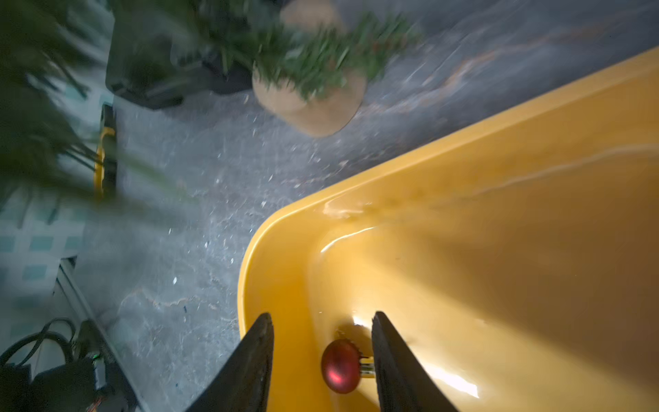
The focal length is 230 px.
1. Are your fingers closer to the tiny dark red bauble or the yellow tub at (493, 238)?
tiny dark red bauble
